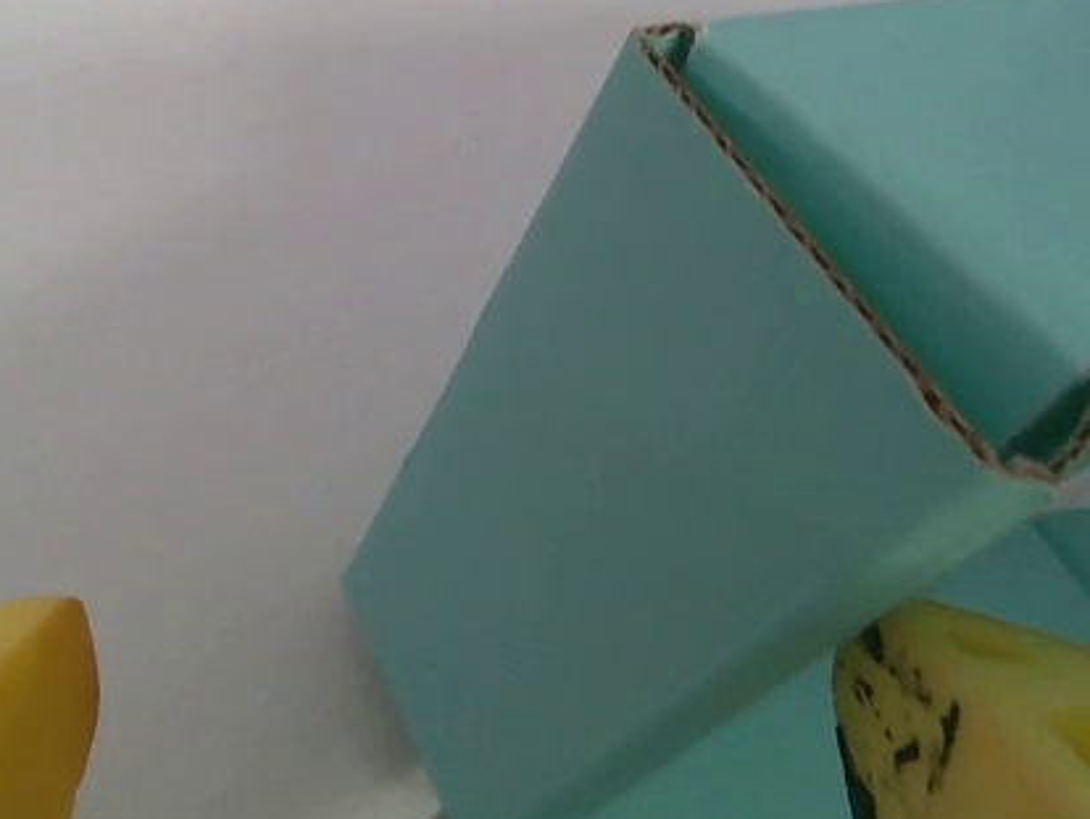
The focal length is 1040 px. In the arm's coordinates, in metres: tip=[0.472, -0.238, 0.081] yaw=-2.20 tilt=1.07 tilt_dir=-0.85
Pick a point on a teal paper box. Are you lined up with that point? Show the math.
Teal paper box: at (854, 269)
Where the gripper would land if it went straight down: (296, 743)
Offset right in the image: about 0.013 m
Offset up in the image: about 0.018 m
Image right, in the arm's axes = (cos(yaw), sin(yaw)) = (cos(-2.20), sin(-2.20)) = (-0.589, -0.808)
Image up, in the arm's axes = (-sin(yaw), cos(yaw)) = (0.808, -0.589)
Move = offset right * image right + offset up * image up = 0.013 * (-0.589, -0.808) + 0.018 * (0.808, -0.589) = (0.007, -0.021) m
Goal = tip + move = (0.472, -0.238) + (0.007, -0.021) = (0.479, -0.259) m
Length of the move = sqrt(0.007^2 + (-0.021)^2) = 0.022 m
Lined up (within 0.02 m)? 0.022 >= 0.02, so no
